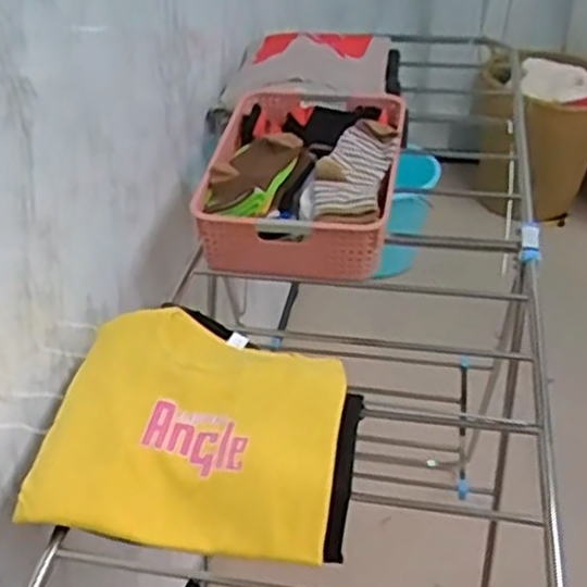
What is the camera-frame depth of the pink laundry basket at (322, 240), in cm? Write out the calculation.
Edges: (195, 190), (394, 190)
Real size parallel to the image plane ≈ 28.5 cm
Apparent size = 394 - 195 = 199 px
Focal length ≈ 820 px
Distance = focal length · real size / apparent size = 820 · 28.5 / 199 = 117.4 cm
